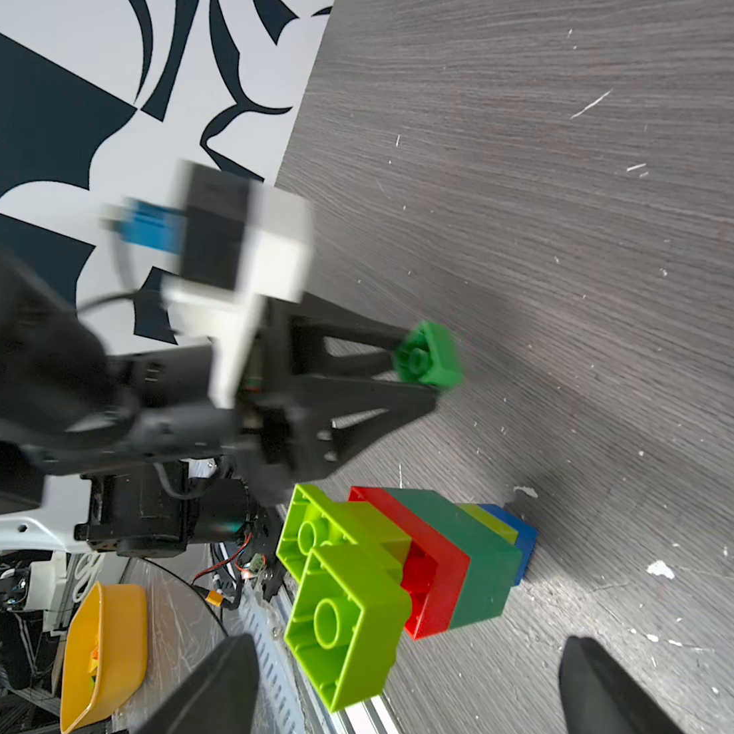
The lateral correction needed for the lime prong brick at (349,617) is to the left.
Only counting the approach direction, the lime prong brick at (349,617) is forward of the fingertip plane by 1.5 inches.
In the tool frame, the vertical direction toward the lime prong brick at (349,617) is down.
